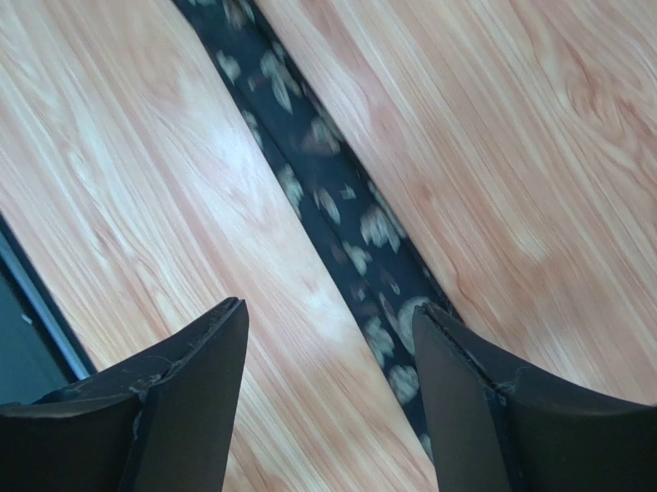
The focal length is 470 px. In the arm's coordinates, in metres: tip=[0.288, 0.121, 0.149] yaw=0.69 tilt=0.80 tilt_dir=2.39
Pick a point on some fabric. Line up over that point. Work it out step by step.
Fabric: at (373, 262)
Spot straight below the gripper: (362, 267)
Gap right in the picture: about 0.007 m
Gap up in the picture: about 0.003 m
Picture right, in the arm's axes = (cos(yaw), sin(yaw)) = (cos(0.69), sin(0.69)) = (0.771, 0.637)
Picture up, in the arm's axes = (-sin(yaw), cos(yaw)) = (-0.637, 0.771)
Move = gap right * picture right + gap up * picture up = 0.007 * (0.771, 0.637) + 0.003 * (-0.637, 0.771) = (0.003, 0.007) m
Goal = tip + move = (0.288, 0.121) + (0.003, 0.007) = (0.291, 0.128) m
Distance to move = sqrt(0.003^2 + 0.007^2) = 0.008 m
Lined up before the move (within 0.02 m)? 0.008 < 0.02, so yes
